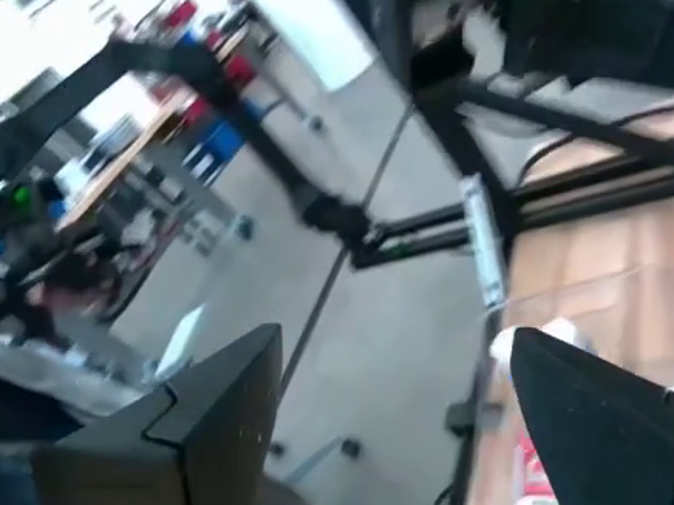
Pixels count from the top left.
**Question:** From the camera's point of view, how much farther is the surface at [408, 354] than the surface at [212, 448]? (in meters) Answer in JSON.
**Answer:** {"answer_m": 1.77}

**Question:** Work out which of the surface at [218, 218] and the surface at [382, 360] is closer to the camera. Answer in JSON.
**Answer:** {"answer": "surface at [382, 360]"}

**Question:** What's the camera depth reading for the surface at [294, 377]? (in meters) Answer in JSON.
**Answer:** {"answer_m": 2.18}

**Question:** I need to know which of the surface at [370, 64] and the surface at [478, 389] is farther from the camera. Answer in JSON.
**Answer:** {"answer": "surface at [370, 64]"}

